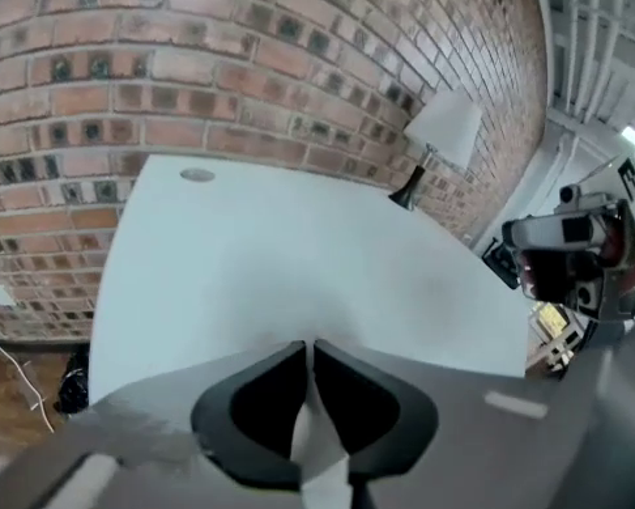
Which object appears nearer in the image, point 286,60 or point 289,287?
point 289,287

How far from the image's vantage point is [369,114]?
45.9 centimetres

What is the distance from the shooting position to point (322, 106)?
1.281 ft

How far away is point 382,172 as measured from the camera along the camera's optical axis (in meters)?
0.64

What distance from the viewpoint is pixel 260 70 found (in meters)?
0.28

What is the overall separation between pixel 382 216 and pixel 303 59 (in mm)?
385

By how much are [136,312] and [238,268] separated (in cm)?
9.5

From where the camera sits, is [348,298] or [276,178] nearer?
[348,298]

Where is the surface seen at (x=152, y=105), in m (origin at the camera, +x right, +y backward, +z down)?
(-0.290, -0.228, -0.263)

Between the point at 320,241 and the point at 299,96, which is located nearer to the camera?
the point at 320,241

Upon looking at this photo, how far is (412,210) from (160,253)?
66.7cm

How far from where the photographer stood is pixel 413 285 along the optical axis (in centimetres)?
27.8

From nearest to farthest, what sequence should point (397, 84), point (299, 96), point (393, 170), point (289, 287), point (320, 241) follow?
1. point (289, 287)
2. point (320, 241)
3. point (299, 96)
4. point (397, 84)
5. point (393, 170)

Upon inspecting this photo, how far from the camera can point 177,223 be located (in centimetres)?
18.9

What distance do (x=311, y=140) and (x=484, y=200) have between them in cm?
193.6

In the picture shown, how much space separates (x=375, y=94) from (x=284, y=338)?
1.926ft

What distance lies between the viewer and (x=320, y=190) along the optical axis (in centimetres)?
42.7

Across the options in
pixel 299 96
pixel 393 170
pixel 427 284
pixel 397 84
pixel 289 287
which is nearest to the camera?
pixel 289 287

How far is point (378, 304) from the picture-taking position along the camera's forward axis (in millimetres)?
221

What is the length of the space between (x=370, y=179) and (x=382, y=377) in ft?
2.18

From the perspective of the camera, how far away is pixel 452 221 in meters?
1.37

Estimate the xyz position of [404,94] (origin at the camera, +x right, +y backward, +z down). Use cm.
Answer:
(26.3, -45.7, -46.3)

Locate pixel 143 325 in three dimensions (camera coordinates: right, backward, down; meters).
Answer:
(-0.122, -0.107, 0.052)
